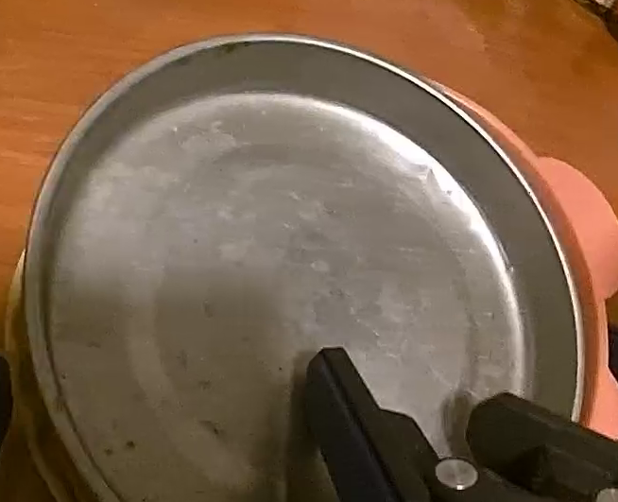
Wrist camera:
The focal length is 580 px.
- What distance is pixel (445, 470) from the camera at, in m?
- ~0.086 m
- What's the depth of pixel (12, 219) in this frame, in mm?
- ~160 mm
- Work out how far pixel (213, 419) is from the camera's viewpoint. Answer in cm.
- ~11.8 cm
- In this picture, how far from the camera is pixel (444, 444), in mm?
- ~136 mm
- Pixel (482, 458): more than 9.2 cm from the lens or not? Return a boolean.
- True
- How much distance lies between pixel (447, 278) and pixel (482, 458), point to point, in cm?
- ~5.1 cm
